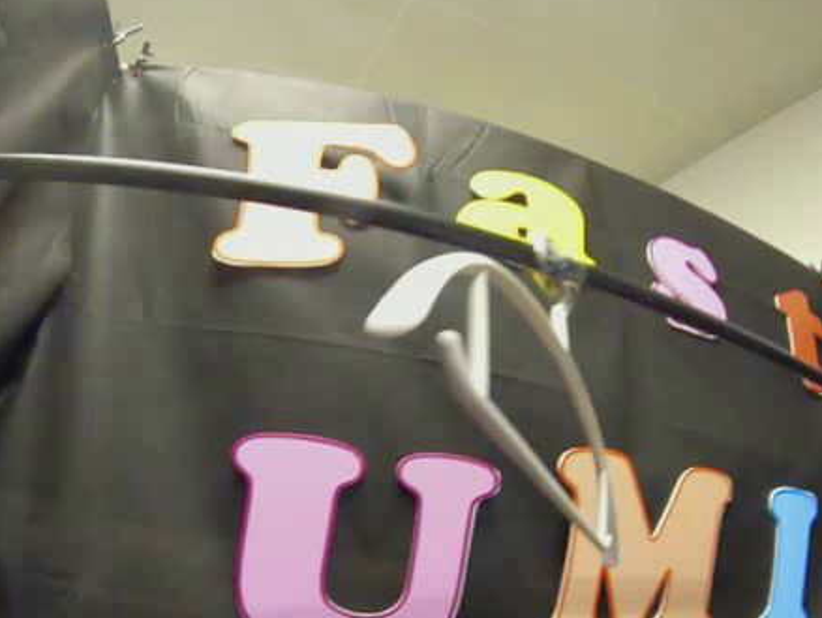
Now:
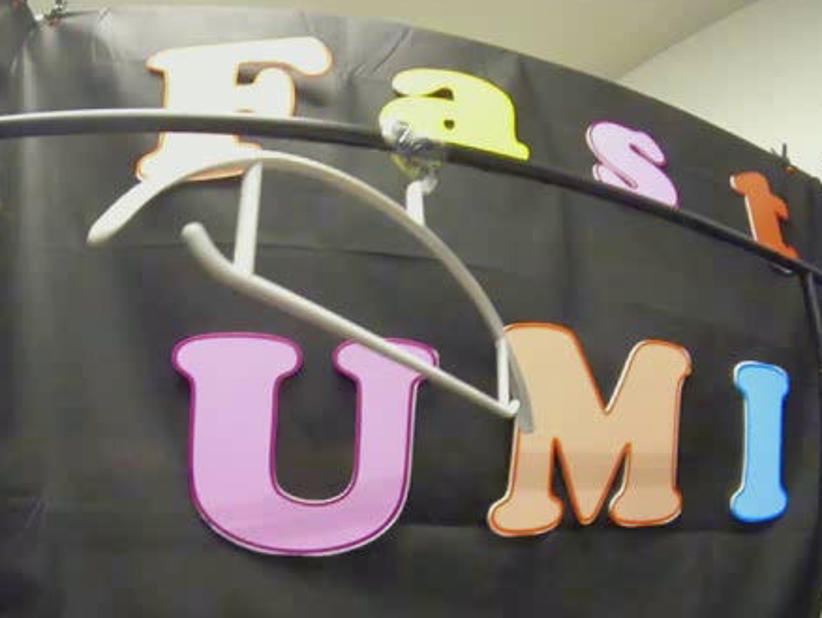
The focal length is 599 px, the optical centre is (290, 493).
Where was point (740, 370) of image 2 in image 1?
[775, 497]
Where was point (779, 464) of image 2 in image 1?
[803, 588]
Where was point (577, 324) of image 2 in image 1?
[631, 448]
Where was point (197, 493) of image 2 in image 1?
[242, 594]
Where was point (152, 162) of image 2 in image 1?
[232, 241]
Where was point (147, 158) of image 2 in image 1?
[225, 236]
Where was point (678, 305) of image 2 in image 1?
[722, 429]
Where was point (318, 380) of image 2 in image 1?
[379, 492]
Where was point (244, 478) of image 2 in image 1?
[293, 584]
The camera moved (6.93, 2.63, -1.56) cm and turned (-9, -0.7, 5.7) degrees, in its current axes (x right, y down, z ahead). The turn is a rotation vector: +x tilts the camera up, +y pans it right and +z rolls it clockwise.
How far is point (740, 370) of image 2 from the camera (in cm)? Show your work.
Match in image 1: (775, 497)
Lens distortion: too large to triangulate
Depth ≈ 67.8 cm
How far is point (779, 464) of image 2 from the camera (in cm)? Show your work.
Match in image 1: (803, 588)
Lens distortion: too large to triangulate
Depth ≈ 68.2 cm
